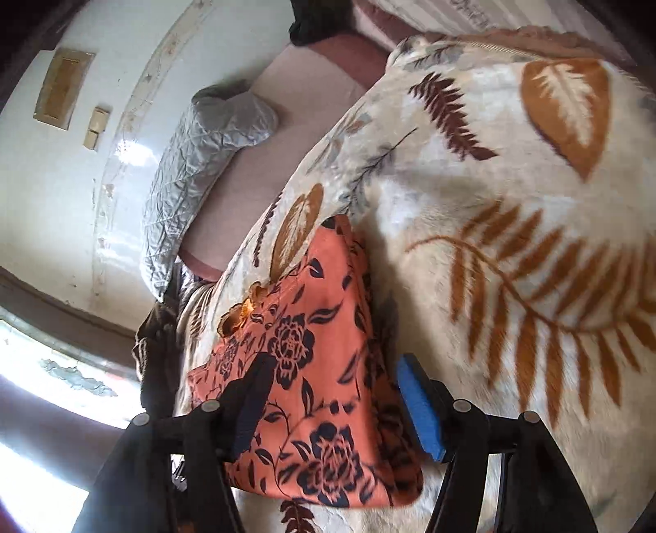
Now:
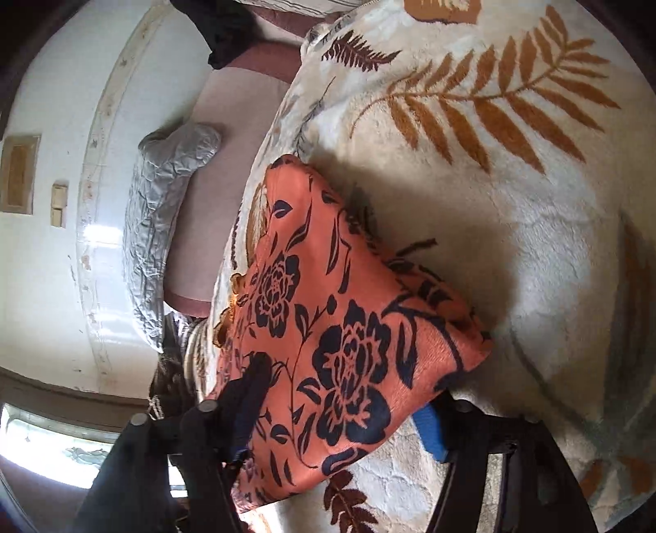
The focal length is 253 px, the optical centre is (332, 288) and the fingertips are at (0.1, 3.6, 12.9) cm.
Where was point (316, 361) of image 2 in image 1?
[312, 437]
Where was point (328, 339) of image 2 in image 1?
[325, 430]
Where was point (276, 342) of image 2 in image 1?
[281, 391]
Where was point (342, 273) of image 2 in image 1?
[348, 399]
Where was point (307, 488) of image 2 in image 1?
[274, 497]
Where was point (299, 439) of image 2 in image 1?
[281, 472]
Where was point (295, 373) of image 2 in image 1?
[293, 432]
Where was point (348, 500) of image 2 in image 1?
[300, 513]
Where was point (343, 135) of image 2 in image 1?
[401, 242]
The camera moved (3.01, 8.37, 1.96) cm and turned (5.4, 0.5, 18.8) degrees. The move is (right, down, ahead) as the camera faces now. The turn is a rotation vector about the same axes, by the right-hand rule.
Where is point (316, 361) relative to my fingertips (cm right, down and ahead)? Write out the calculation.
In image 1: (312, 437)
Lens distortion: too large to triangulate
Depth by eye ≈ 13.8 cm
Right of the camera = (x - centre x) * depth / focal length = (316 - 332) * 13.8 / 253 = -0.9 cm
Down from the camera = (y - centre y) * depth / focal length = (361 - 288) * 13.8 / 253 = 4.0 cm
Offset = (right, down, depth) - fingertips = (-0.9, 4.0, 13.8) - (0.1, 3.6, 12.9) = (-1.0, 0.4, 0.9) cm
Between the fingers? maybe
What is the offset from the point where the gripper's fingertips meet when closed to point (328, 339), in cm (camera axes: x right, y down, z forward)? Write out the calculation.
In image 1: (325, 430)
Lens distortion: too large to triangulate
Depth by eye ≈ 13.0 cm
Right of the camera = (x - centre x) * depth / focal length = (328 - 332) * 13.0 / 253 = -0.2 cm
Down from the camera = (y - centre y) * depth / focal length = (339 - 288) * 13.0 / 253 = 2.6 cm
Offset = (right, down, depth) - fingertips = (-0.2, 2.6, 13.0) - (0.1, 3.6, 12.9) = (-0.3, -1.0, 0.1) cm
Between the fingers? yes
